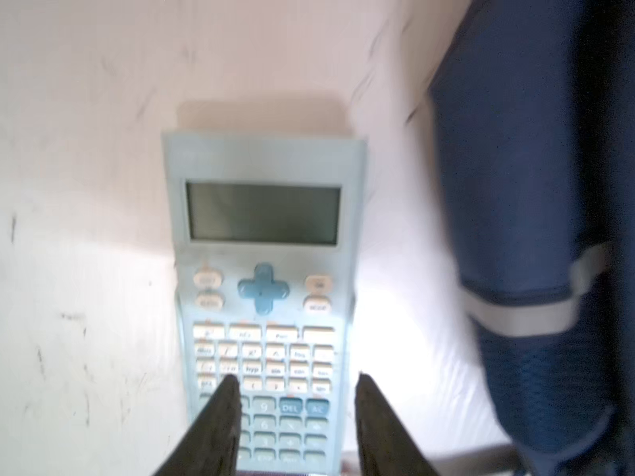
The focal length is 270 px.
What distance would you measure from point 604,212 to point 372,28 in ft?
0.332

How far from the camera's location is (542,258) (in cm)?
9.0

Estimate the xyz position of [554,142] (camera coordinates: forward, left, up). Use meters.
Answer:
(0.084, -0.070, 0.027)

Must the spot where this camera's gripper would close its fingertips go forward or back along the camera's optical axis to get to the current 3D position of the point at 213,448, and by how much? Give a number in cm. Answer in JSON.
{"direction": "back", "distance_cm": 3.0}

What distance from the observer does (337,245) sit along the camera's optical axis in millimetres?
103

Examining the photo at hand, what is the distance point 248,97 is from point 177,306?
0.275 ft

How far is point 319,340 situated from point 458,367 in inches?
3.43

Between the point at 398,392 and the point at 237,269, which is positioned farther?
the point at 398,392

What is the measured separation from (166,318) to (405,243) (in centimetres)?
12.0

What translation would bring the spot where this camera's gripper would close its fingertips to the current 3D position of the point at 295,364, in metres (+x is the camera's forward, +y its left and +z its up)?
(0.022, 0.004, -0.002)

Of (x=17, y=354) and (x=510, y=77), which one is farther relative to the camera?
(x=17, y=354)

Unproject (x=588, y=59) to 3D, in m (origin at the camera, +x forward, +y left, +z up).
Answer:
(0.087, -0.082, 0.051)

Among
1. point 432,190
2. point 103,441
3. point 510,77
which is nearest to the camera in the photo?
point 510,77

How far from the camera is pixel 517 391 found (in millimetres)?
112

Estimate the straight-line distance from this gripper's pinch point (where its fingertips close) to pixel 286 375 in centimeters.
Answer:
2.6

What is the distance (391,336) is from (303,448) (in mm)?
68

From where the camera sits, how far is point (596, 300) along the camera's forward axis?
0.356 ft

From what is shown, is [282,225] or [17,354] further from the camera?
[17,354]

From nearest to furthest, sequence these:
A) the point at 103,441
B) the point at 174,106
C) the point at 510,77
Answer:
the point at 510,77
the point at 174,106
the point at 103,441

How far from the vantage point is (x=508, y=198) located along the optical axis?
88 mm

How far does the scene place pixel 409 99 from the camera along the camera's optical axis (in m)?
0.108

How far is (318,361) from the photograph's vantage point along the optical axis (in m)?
0.117

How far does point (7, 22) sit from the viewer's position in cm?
8.7

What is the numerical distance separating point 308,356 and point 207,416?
52mm

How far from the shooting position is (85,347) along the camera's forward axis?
0.412 feet

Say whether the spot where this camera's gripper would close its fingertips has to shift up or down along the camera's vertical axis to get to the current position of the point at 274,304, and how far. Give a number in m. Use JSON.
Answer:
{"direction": "up", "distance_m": 0.025}

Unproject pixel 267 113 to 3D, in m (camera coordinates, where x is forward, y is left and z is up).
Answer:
(0.104, 0.020, 0.046)
